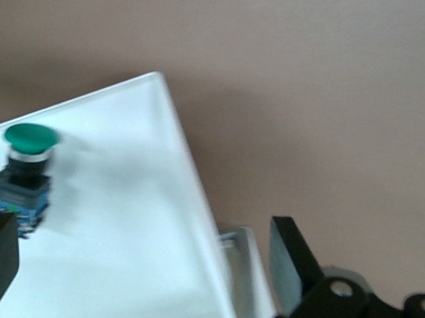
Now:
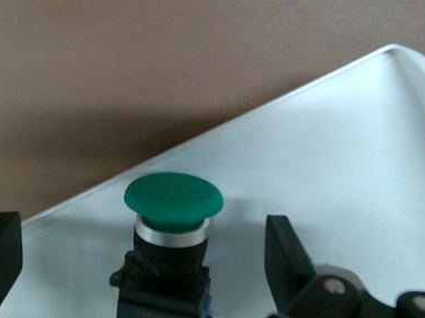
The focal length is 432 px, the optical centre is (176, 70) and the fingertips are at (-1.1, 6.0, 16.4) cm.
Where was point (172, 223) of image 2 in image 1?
[28, 150]
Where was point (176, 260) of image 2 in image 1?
[29, 168]
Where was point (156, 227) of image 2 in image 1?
[19, 151]
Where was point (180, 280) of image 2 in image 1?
[30, 178]
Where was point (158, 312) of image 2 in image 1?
[15, 194]
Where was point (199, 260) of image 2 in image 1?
[43, 170]
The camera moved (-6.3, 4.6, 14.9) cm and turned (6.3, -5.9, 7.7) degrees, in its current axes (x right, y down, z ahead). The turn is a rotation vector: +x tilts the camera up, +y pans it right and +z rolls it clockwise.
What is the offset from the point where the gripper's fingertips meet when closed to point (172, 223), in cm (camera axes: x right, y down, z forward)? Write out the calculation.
Same point in image 1: (28, 150)
Lens distortion: small
Without the rotation = (28, 150) rotated by (-6.3, 5.9, -7.7) degrees = (88, 214)
Disparity in x = 88 - 172 = -84 px
Pixels from centre = 88 - 176 = -88 px
Depth = (focal length * move right - pixels from centre * move ahead) / disparity = (432 * (-6.3) - (-88) * 14.9) / (-84) = (-2721.6 - (-1311.2)) / (-84) = -1410.4 / (-84) = 16.8 cm
Right of the camera = (x - centre x) * depth / focal length = (172 - 176) * 16.8 / 432 = -0.2 cm
Down from the camera = (y - centre y) * depth / focal length = (223 - 70) * 16.8 / 432 = 6.0 cm
Offset = (right, down, depth) - fingertips = (-0.2, 6.0, 16.8) - (-1.1, 6.0, 16.4) = (0.9, 0.0, 0.4) cm
If I closed now, would that point be between the fingertips? yes
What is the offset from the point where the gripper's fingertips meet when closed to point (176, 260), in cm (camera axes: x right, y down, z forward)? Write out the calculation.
Same point in image 1: (29, 168)
Lens distortion: small
Without the rotation = (29, 168) rotated by (-6.3, 5.9, -7.7) degrees = (91, 232)
Disparity in x = 91 - 176 = -85 px
Pixels from centre = 91 - 176 = -85 px
Depth = (focal length * move right - pixels from centre * move ahead) / disparity = (432 * (-6.3) - (-85) * 14.9) / (-85) = (-2721.6 - (-1266.5)) / (-85) = -1455.1 / (-85) = 17.1 cm
Right of the camera = (x - centre x) * depth / focal length = (176 - 176) * 17.1 / 432 = 0.0 cm
Down from the camera = (y - centre y) * depth / focal length = (260 - 70) * 17.1 / 432 = 7.5 cm
Offset = (right, down, depth) - fingertips = (0.0, 7.5, 17.1) - (-1.1, 6.0, 16.4) = (1.1, 1.5, 0.7) cm
If I closed now, would that point be between the fingertips? maybe
